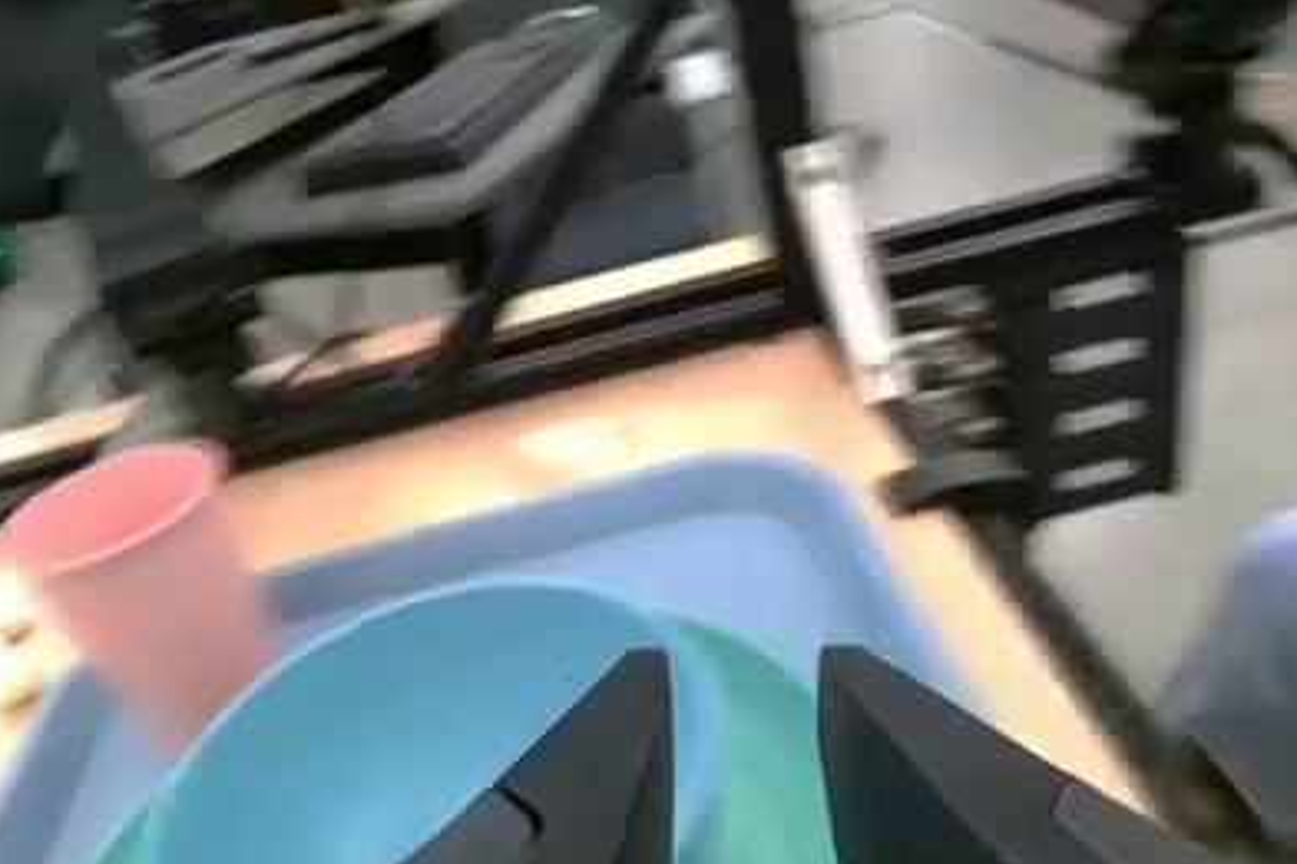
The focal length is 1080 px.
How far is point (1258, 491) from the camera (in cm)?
174.9
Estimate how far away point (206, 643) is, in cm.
41.7
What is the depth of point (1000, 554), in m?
0.429
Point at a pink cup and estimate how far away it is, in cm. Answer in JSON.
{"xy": [150, 564], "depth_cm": 39.0}
